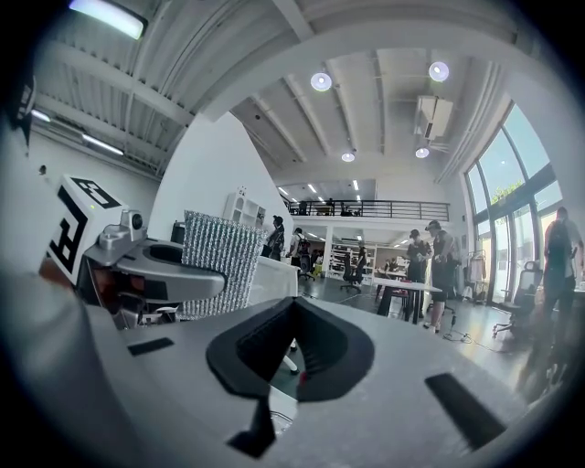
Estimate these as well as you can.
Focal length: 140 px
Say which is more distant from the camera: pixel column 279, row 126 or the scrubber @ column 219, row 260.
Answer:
Probably pixel column 279, row 126.
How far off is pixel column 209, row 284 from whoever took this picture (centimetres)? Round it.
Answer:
Roughly 12 centimetres from the viewpoint.
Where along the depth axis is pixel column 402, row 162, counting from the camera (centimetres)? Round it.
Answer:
Close to 444 centimetres.
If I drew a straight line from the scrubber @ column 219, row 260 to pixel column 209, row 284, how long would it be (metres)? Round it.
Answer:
That's roughly 0.03 metres.
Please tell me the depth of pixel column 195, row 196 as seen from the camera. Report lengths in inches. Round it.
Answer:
Somewhere near 65 inches.
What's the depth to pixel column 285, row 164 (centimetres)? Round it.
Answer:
About 649 centimetres from the camera.
